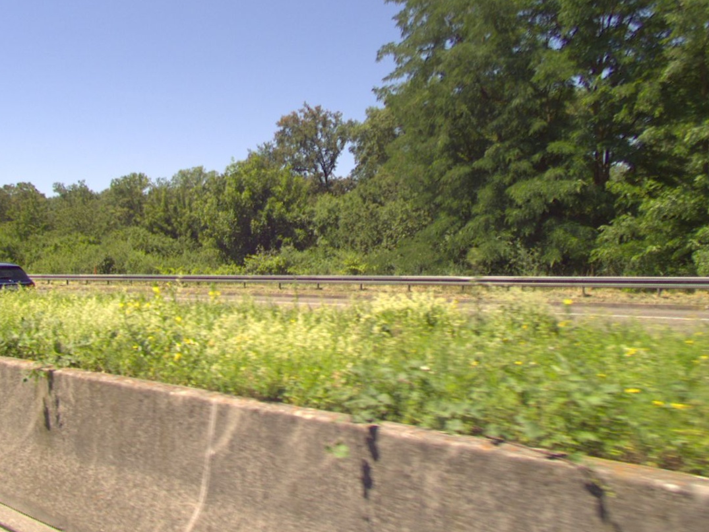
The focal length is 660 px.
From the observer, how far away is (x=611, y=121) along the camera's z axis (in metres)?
24.8

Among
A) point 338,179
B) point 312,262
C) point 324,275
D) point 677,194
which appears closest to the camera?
point 677,194

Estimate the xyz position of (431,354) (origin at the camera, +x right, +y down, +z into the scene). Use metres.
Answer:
(0.39, 0.46, 3.66)

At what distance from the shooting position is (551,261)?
23.4 meters

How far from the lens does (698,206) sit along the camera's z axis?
74.7 feet

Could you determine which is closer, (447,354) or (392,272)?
(447,354)

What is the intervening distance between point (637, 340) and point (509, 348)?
642 mm

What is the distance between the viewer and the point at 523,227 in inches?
993

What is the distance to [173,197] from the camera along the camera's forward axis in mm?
51642

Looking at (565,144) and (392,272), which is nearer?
(565,144)

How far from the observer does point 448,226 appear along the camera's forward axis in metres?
25.5

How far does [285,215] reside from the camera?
34.0 metres

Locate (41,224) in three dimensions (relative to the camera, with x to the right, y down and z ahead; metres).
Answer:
(-27.40, -3.52, 54.14)

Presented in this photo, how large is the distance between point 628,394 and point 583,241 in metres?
22.0

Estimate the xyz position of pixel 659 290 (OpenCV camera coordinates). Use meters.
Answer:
(8.50, 0.66, 20.63)

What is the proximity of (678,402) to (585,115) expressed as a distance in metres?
23.4

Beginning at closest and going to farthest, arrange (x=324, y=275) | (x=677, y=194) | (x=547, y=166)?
(x=677, y=194) → (x=547, y=166) → (x=324, y=275)

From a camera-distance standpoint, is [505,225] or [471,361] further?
[505,225]

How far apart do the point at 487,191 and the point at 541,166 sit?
2927mm

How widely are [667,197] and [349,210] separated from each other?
55.2ft

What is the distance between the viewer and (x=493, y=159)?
992 inches

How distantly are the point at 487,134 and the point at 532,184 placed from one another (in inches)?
150

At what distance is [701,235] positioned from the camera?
21.1m
